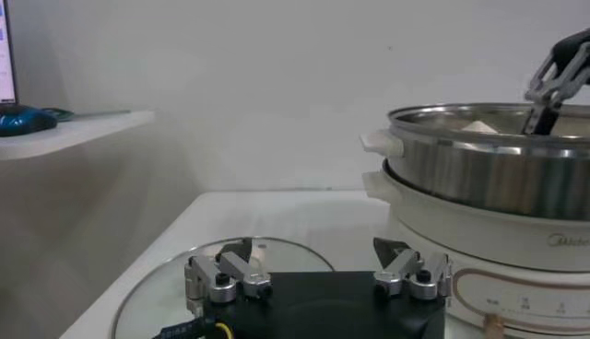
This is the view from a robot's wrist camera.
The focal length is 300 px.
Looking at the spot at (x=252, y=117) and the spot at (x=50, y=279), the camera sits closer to the spot at (x=252, y=117).
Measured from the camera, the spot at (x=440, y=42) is 24.8 inches away.
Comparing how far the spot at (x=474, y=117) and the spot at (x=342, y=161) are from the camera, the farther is the spot at (x=342, y=161).
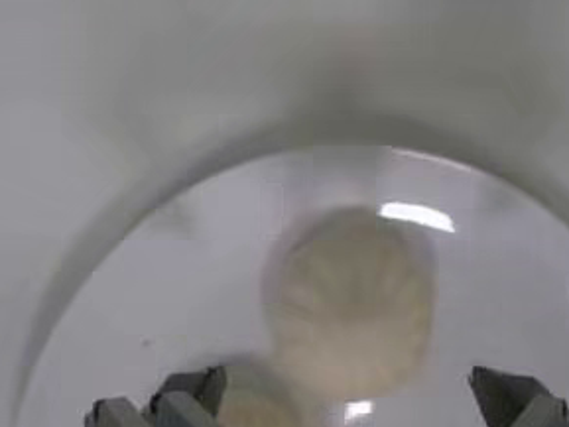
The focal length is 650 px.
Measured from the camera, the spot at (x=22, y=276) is 12.0 inches away.
